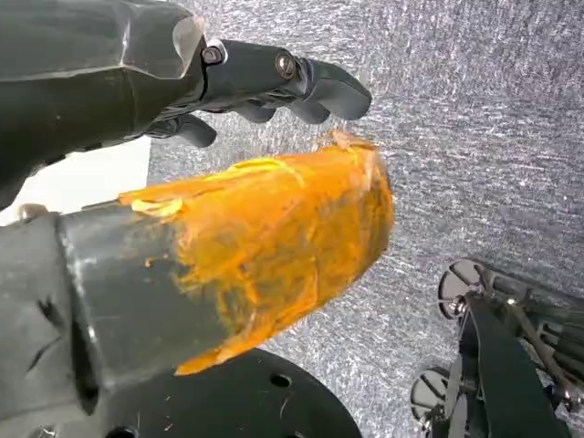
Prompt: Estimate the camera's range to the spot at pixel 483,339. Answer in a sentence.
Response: The spot at pixel 483,339 has a depth from the camera of 0.347 meters.

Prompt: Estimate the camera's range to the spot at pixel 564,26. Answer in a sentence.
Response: The spot at pixel 564,26 has a depth from the camera of 0.468 meters.

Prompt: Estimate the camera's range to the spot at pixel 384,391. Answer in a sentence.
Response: The spot at pixel 384,391 has a depth from the camera of 0.645 meters.

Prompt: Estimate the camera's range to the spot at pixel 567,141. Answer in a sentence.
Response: The spot at pixel 567,141 has a depth from the camera of 0.467 meters.

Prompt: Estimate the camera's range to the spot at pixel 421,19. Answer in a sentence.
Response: The spot at pixel 421,19 has a depth from the camera of 0.589 meters.

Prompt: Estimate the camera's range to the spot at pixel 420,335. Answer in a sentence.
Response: The spot at pixel 420,335 has a depth from the camera of 0.598 meters.

